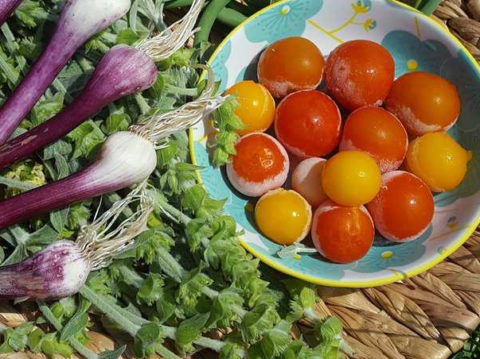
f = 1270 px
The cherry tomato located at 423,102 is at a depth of 61 centimetres.
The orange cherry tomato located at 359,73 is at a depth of 61 centimetres.
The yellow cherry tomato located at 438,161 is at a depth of 60 centimetres.
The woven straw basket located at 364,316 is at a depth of 60 centimetres.
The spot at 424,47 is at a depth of 64 centimetres.
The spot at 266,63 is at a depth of 62 centimetres.
